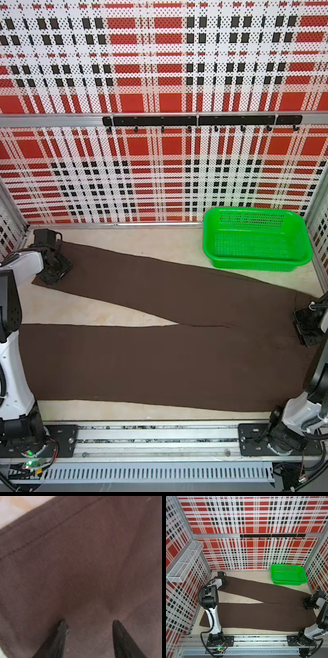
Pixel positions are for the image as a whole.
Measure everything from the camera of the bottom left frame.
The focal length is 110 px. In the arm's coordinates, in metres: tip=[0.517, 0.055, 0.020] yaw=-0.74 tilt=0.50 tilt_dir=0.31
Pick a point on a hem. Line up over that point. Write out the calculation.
Hem: at (16, 549)
Spot straight below the gripper: (88, 626)
Gap right in the image ≈ -0.055 m
Gap up in the image ≈ 0.062 m
Image right, in the arm's axes = (cos(yaw), sin(yaw)) = (cos(-0.74), sin(-0.74)) = (0.738, -0.674)
Image up, in the arm's axes = (-sin(yaw), cos(yaw)) = (0.674, 0.738)
Move = gap right × image right + gap up × image up = -0.055 × (0.738, -0.674) + 0.062 × (0.674, 0.738) = (0.001, 0.083) m
Goal = tip + move = (0.517, 0.055) + (0.001, 0.083) = (0.518, 0.138) m
Distance to move = √(0.001² + 0.083²) = 0.083 m
Lined up already (within 0.02 m)? 0.083 ≥ 0.02, so no
